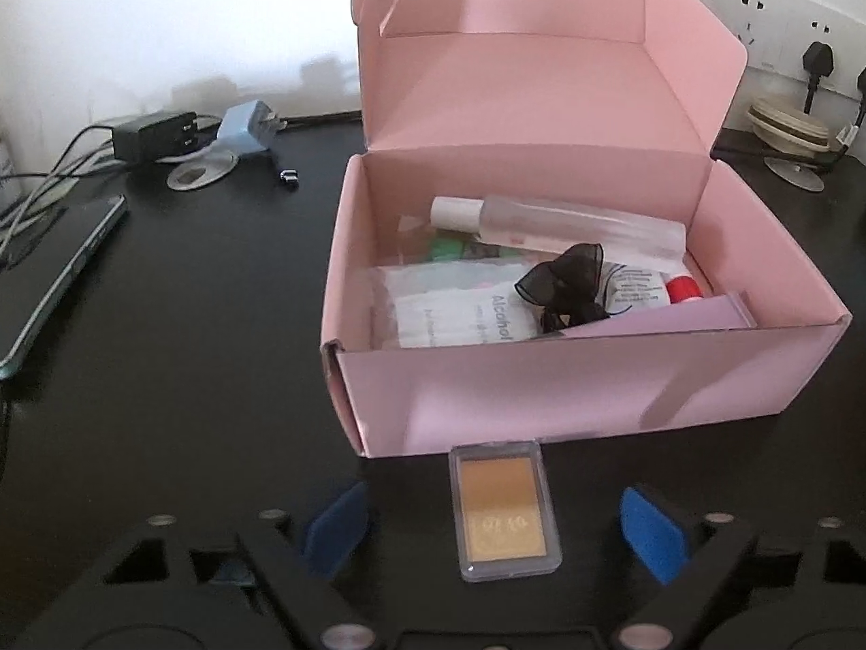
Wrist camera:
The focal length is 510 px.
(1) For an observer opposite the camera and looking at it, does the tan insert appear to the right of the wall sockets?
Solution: Yes
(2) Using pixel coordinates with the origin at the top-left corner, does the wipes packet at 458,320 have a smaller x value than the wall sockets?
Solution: Yes
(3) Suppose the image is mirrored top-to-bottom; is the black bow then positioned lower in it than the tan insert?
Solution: Yes
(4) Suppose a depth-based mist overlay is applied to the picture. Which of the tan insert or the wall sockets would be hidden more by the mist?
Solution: The wall sockets
